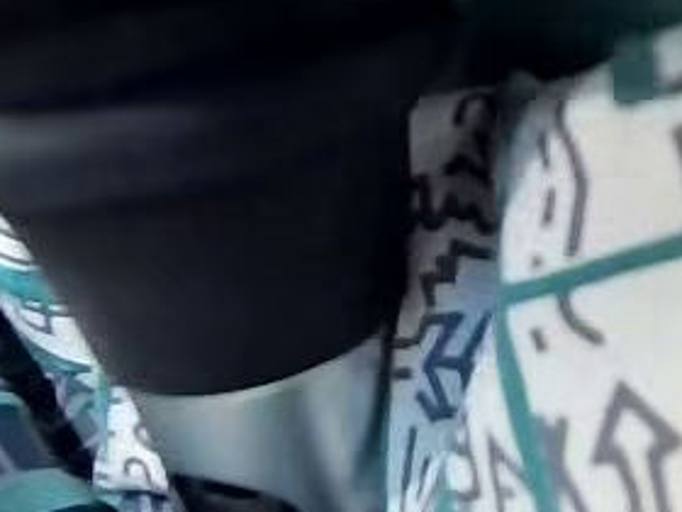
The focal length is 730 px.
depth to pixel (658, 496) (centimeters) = 5
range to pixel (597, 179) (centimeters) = 6
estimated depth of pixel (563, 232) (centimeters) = 6
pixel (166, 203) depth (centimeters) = 6
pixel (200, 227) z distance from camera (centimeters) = 6
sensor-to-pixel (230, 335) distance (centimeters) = 7
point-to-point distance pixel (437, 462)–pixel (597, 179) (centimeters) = 3
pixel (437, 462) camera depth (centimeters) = 7
